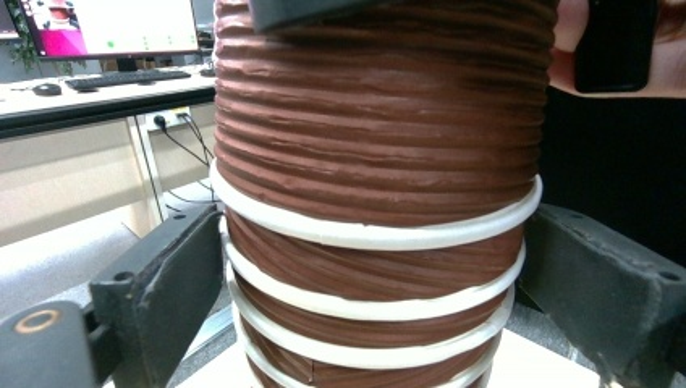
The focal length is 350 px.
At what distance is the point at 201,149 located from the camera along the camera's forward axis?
4.898 ft

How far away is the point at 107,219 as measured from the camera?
190.1cm

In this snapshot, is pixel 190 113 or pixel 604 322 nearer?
pixel 604 322

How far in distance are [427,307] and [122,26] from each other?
5.931 ft

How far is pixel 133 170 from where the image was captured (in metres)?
1.338

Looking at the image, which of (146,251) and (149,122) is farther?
(149,122)

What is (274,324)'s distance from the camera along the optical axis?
0.068 metres

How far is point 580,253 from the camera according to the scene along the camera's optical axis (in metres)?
0.074

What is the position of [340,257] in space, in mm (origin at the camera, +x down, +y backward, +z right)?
(10, -57, 0)

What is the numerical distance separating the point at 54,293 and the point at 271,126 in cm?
181.0

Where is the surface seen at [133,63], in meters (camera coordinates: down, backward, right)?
(-0.586, -1.561, -0.938)

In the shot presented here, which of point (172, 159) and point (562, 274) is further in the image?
point (172, 159)

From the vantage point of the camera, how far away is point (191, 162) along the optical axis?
1.491m

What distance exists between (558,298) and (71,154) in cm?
146.5

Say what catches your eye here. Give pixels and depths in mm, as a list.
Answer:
- white rims [372,235]: 53 mm

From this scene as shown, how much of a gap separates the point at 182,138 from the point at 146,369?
4.931ft

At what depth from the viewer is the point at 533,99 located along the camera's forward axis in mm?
57

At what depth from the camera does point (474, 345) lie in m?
0.068
